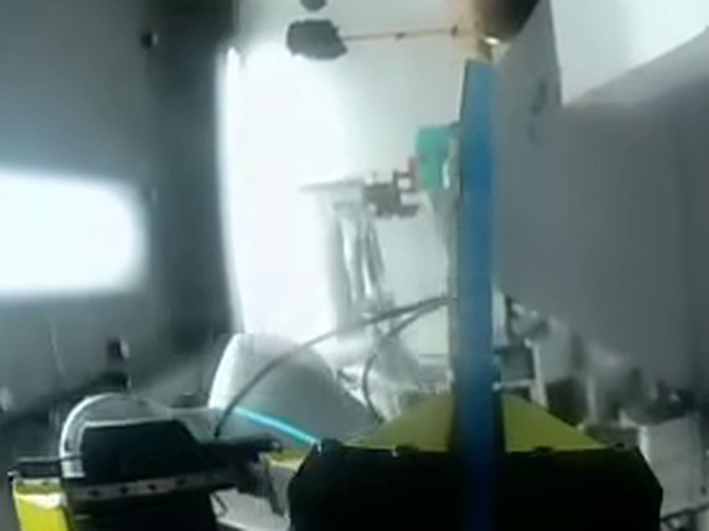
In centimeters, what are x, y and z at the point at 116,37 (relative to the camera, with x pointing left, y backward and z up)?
(193.1, -365.8, 164.1)

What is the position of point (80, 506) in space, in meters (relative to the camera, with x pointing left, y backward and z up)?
(0.140, -0.224, -0.119)

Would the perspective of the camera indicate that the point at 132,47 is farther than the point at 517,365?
Yes

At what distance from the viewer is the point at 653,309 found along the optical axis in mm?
651

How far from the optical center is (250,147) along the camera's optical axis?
4661 mm

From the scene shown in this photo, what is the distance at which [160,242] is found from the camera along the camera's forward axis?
4.636 metres

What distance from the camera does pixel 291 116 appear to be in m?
4.603

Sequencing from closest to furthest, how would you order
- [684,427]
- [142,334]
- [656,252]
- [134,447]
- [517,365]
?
1. [134,447]
2. [656,252]
3. [684,427]
4. [517,365]
5. [142,334]

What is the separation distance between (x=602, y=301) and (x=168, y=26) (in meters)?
4.760

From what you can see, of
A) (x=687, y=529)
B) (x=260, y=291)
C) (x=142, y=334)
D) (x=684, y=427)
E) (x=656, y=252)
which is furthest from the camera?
(x=260, y=291)

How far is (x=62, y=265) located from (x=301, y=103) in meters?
2.444

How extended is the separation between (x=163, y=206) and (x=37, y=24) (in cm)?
219.0

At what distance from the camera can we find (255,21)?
180.16 inches

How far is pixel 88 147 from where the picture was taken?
3.543m

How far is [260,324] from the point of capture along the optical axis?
4780 mm

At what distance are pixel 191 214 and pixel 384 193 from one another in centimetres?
336.9

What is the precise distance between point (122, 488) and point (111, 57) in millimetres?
4188

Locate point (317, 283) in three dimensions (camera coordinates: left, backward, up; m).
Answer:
(0.120, -1.727, -0.058)

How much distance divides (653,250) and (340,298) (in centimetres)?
115.0

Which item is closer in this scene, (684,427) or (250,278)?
(684,427)

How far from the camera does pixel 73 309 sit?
3397mm

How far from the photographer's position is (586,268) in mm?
908

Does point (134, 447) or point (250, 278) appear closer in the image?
point (134, 447)
